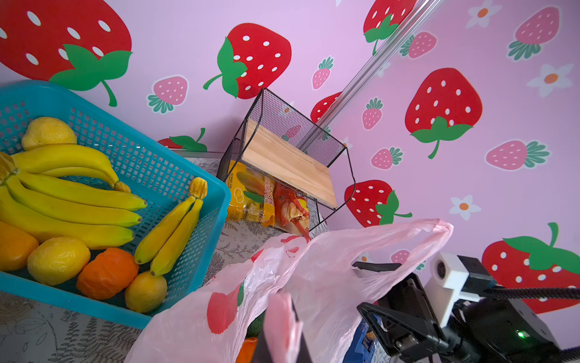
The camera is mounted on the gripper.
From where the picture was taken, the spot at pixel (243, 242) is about 0.511 meters away.
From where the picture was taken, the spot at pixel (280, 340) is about 0.067 meters away.
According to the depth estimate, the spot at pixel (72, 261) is 0.264 meters from the camera.
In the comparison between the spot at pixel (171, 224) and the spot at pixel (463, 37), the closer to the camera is the spot at pixel (171, 224).
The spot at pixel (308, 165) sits 0.577 meters from the camera.
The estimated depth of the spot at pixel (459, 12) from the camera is 0.532 meters.
